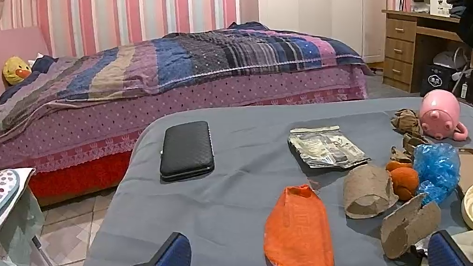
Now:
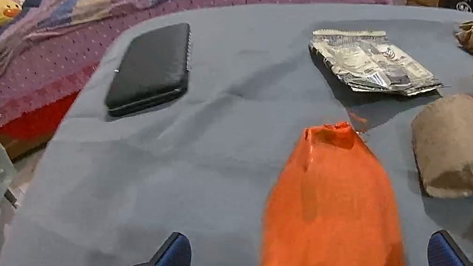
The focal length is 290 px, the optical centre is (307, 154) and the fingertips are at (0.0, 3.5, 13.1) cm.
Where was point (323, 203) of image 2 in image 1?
[293, 221]
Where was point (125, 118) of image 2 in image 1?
[176, 183]
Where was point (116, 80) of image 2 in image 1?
[163, 158]
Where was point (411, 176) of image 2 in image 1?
[340, 209]
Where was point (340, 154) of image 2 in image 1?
[302, 199]
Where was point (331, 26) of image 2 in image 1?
[303, 125]
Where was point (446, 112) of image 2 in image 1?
[357, 174]
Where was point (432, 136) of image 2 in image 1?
[349, 187]
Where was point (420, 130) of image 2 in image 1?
[345, 185]
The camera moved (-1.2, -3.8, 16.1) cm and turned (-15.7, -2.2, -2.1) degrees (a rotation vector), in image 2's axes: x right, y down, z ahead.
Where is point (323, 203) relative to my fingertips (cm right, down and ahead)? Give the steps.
Same point in image 1: (293, 221)
Lens distortion: small
Corrected for the turn = (293, 221) rotated by (15.7, 2.2, 2.1) degrees = (303, 140)
Parallax in y = 140 - 203 = -63 px
Pixels from centre = 140 - 154 = -14 px
Depth = (focal length * move down - pixels from centre * move ahead) / parallax = (290 * (-3.8) - (-14) * 16.1) / (-63) = (-1102 - (-225.4)) / (-63) = -876.6 / (-63) = 13.9 cm
Right of the camera = (x - centre x) * depth / focal length = (323 - 307) * 13.9 / 290 = 0.8 cm
Down from the camera = (y - centre y) * depth / focal length = (203 - 154) * 13.9 / 290 = 2.3 cm
Offset = (right, down, depth) - fingertips = (0.8, 2.3, 13.9) - (0.0, 3.5, 13.1) = (0.8, -1.2, 0.8) cm
Between the fingers? maybe
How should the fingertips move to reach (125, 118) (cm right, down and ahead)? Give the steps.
Same point in image 1: (176, 183)
Lens distortion: too large to triangulate
Depth by eye ≈ 20.5 cm
Right of the camera ≈ -15.1 cm
Down from the camera ≈ -3.0 cm
Offset = (right, down, depth) - fingertips = (-15.1, -3.0, 20.5) - (0.0, 3.5, 13.1) = (-15.1, -6.5, 7.4) cm
Between the fingers? no
